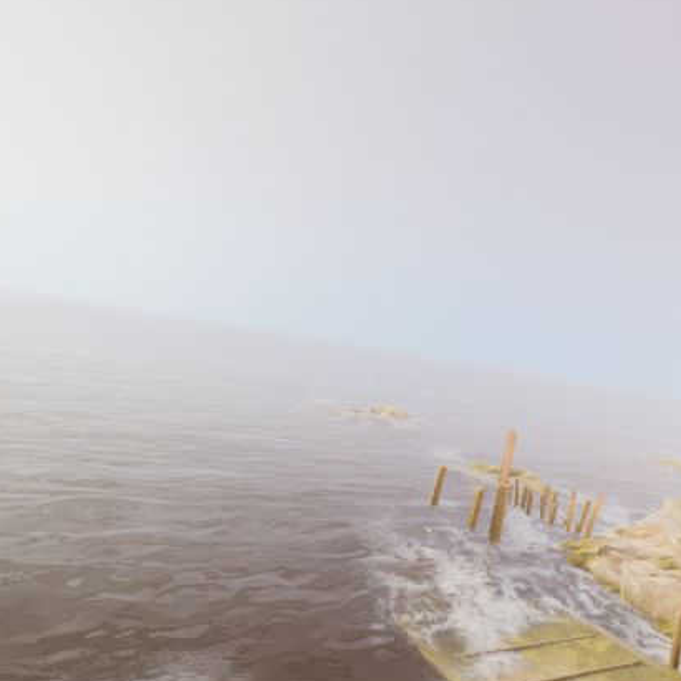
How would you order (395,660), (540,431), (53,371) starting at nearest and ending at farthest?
1. (395,660)
2. (53,371)
3. (540,431)

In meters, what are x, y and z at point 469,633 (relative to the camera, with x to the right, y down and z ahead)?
(3.98, 9.05, 15.21)

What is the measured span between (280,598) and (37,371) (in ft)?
177

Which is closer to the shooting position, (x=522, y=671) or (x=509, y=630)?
(x=522, y=671)

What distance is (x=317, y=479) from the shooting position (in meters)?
33.1

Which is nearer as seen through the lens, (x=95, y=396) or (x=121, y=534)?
(x=121, y=534)

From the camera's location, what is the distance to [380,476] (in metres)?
36.1

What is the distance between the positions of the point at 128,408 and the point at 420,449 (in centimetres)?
2621

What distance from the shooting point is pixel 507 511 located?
30020mm

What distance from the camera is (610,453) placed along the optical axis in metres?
64.5

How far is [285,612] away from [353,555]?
225 inches

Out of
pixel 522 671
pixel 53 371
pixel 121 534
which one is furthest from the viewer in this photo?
pixel 53 371

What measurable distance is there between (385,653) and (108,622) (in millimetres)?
8053

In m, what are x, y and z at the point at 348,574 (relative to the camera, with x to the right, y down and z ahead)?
(0.37, 9.27, 20.06)

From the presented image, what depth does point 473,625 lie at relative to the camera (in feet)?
51.7

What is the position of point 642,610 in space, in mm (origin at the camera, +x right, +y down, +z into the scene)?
(10989, 9890, 17653)

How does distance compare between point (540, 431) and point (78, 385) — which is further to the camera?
point (540, 431)

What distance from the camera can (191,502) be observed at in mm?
25848

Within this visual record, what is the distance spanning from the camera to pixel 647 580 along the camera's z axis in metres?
18.4

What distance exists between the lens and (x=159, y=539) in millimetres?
21155

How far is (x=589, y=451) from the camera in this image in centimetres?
6310

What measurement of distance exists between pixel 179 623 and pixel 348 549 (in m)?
8.85

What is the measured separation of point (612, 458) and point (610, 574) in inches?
1828
